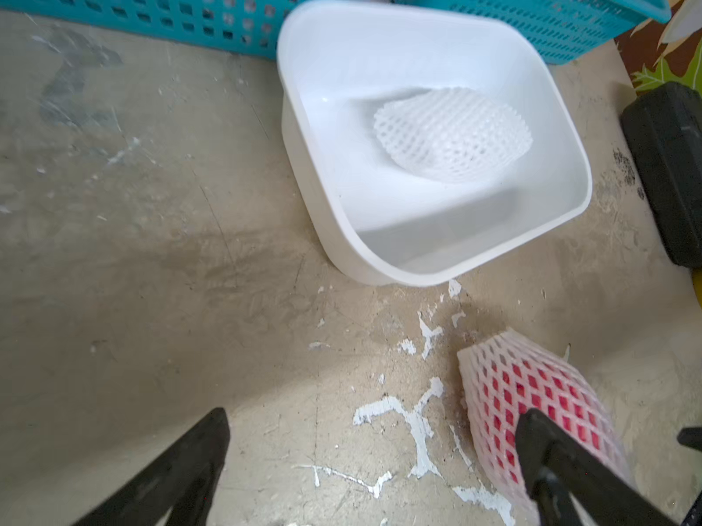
which one is more distant point (103, 66) or point (475, 323)
A. point (475, 323) B. point (103, 66)

A

So how far away from us is point (699, 264) in this picture?
A. 57mm B. 200mm C. 374mm D. 106mm

C

depth from camera for point (691, 470)
A. 174mm B. 303mm

B

Tell me the distance from the viewpoint to point (328, 26).
A. 117mm B. 177mm

B

Tell me the distance from the viewpoint to point (533, 242).
A. 516mm B. 286mm

B

How far is point (328, 26) located from point (475, 323)?
A. 222mm B. 331mm

A

